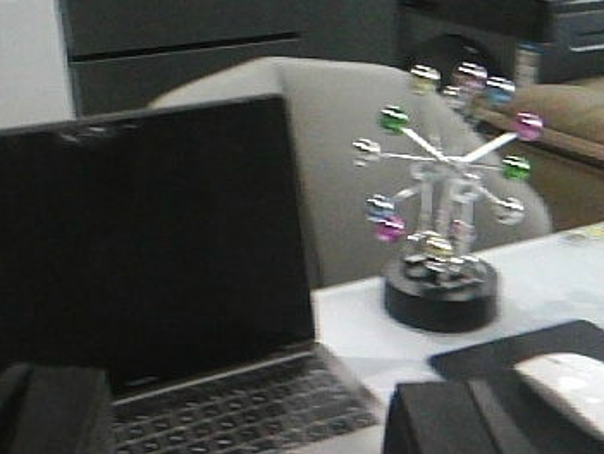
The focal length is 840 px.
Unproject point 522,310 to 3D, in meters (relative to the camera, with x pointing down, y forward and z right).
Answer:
(0.075, 0.766, 0.196)

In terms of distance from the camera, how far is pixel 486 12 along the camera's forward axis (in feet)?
6.79

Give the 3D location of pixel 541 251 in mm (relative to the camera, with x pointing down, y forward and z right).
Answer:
(26, 879, 243)

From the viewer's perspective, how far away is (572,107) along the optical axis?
5.393 feet

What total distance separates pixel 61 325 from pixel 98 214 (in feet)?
0.28

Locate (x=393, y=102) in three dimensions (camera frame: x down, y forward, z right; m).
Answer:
(-0.146, 0.995, 0.106)

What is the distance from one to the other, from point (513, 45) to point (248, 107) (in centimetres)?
148.9

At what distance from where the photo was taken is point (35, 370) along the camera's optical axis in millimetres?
110

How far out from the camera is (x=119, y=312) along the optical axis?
618 mm

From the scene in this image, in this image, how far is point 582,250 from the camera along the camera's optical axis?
34.74 inches

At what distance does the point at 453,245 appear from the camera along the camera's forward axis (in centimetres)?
75.3

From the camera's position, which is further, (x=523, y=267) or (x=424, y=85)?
(x=523, y=267)

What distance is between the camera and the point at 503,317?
2.474ft

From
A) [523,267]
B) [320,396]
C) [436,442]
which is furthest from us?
[523,267]

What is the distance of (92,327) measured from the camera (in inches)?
24.07

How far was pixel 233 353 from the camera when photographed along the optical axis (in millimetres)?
667

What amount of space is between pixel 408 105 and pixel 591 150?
27.12 inches

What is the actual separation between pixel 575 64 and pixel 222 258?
1514 millimetres

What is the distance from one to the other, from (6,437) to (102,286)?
52.5 cm

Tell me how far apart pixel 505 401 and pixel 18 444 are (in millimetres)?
574

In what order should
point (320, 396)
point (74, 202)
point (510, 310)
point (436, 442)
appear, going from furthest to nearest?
point (510, 310), point (320, 396), point (74, 202), point (436, 442)

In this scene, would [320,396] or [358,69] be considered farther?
[358,69]
